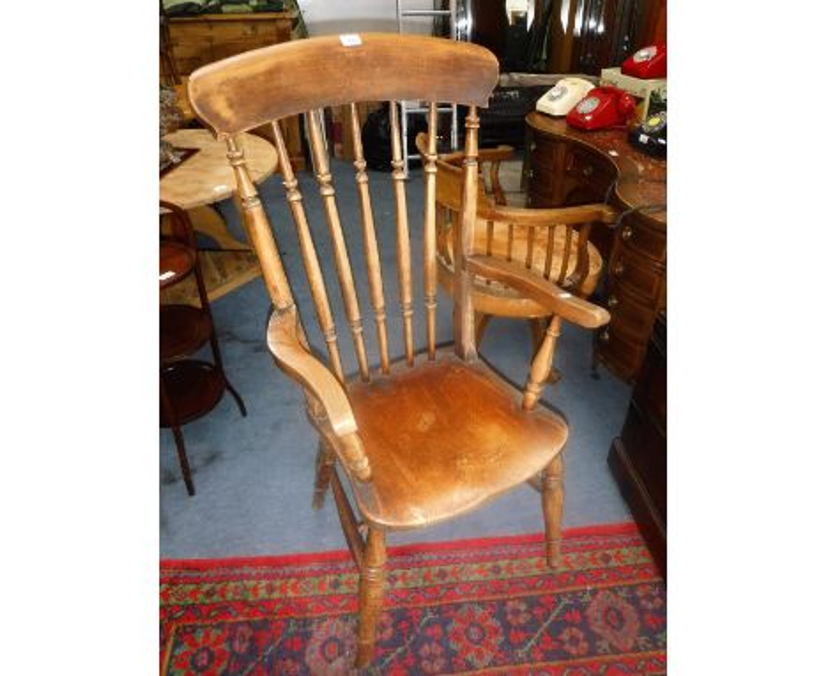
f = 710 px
[INFO] the chair back spindle located at <338, 236> span: 50 cm
[INFO] longest extent of the wooden stand: 74 cm
[INFO] the curved top rail located at <338, 76> len: 51 cm
[INFO] the chair back spindle located at <338, 236> real width: 2 cm
[INFO] lens-to-red telephone located at <602, 108> distance: 214 cm
[INFO] 3D distance between the red telephone located at <602, 108> and the chair back spindle located at <338, 236>: 122 cm
